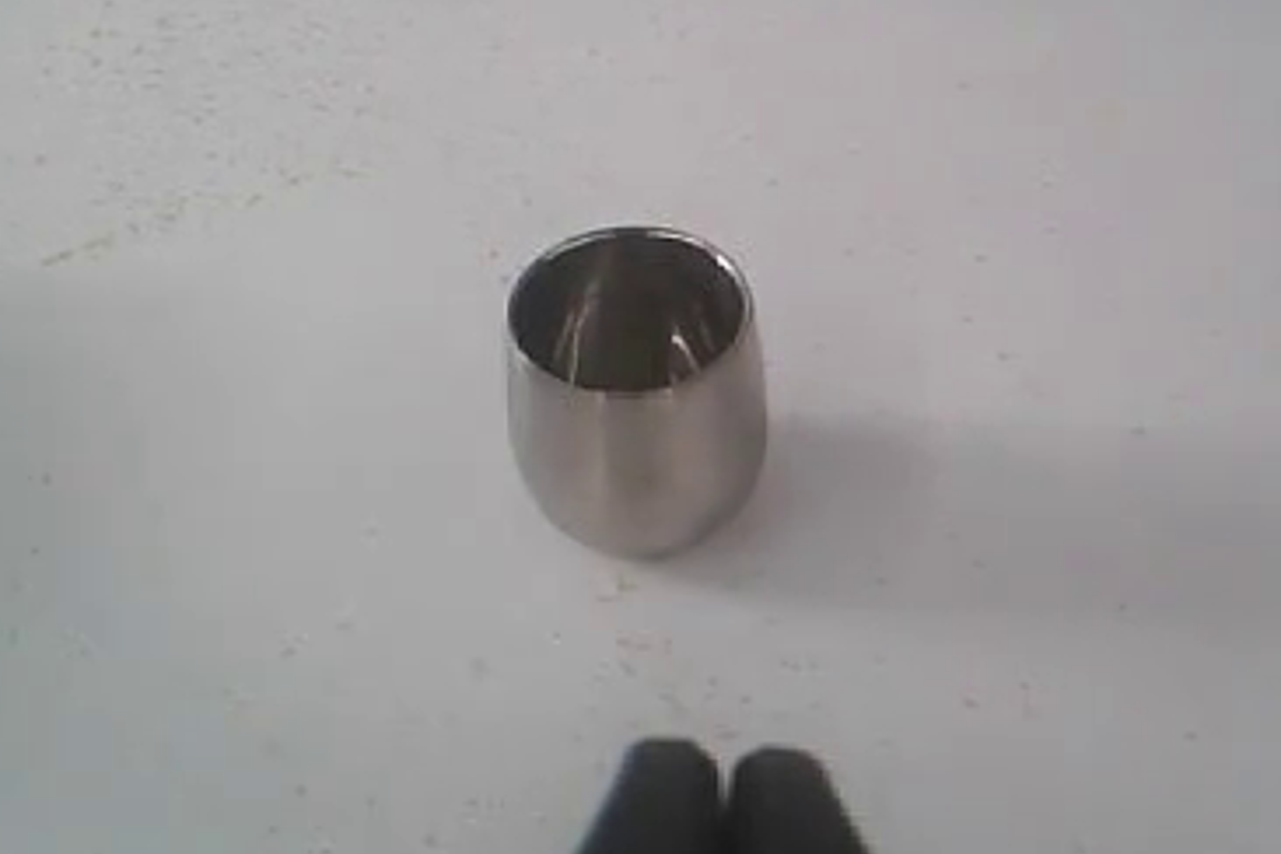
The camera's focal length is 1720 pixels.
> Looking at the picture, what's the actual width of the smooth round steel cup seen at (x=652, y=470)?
6.8 cm
